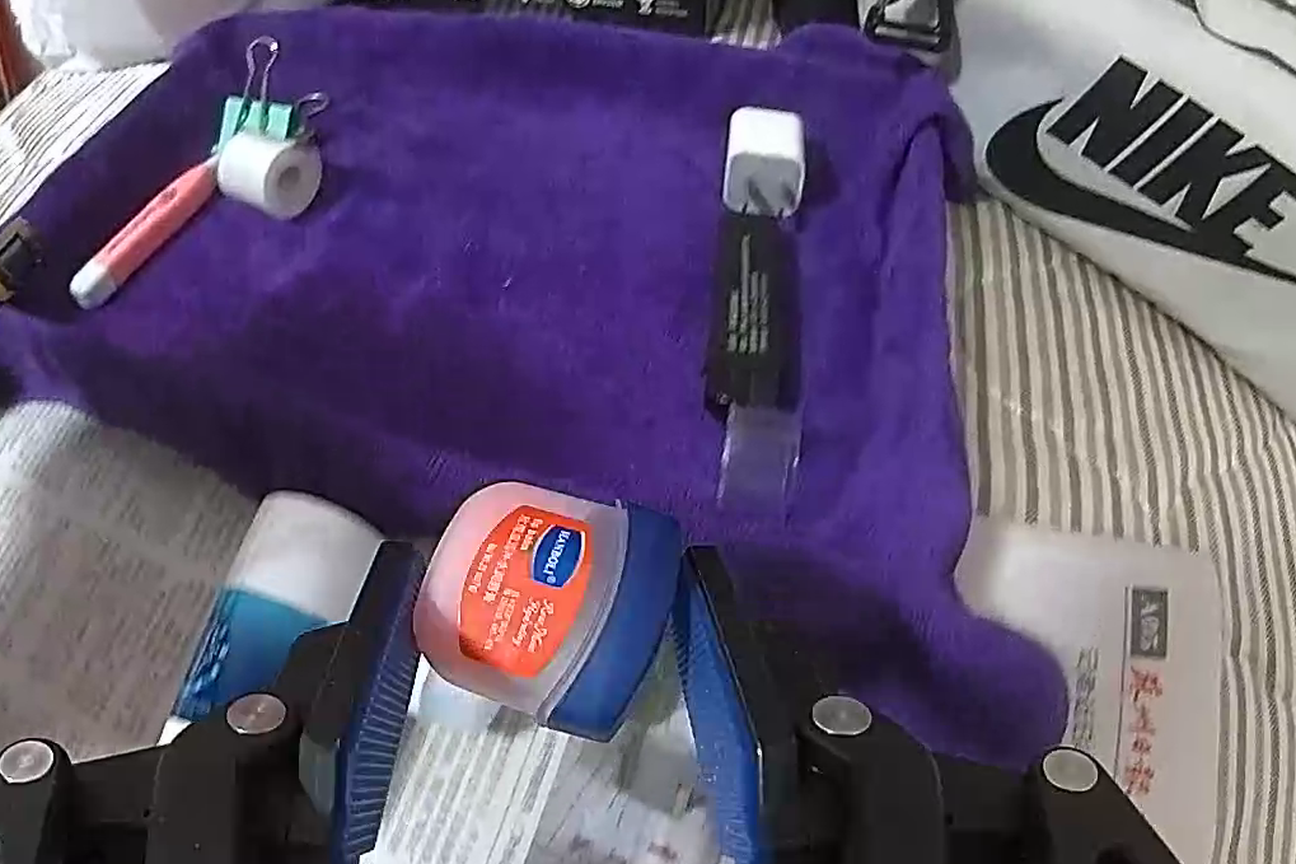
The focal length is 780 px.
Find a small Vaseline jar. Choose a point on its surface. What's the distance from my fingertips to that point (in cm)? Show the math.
Where the fingertips would meet: at (556, 583), depth ≈ 12.9 cm
Small Vaseline jar: at (543, 606), depth ≈ 10.6 cm
Forward = object depth − fingertip depth = 10.6 − 12.9 = -2.3 cm
Right of the fingertips ≈ -0.2 cm
Down from the fingertips ≈ -0.3 cm
Distance = √(forward² + right² + down²) = √((-2.3)² + (-0.2)² + (-0.3)²) = 2.3 cm
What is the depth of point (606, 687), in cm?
10.4
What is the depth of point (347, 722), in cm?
7.8
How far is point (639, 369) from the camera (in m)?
0.230
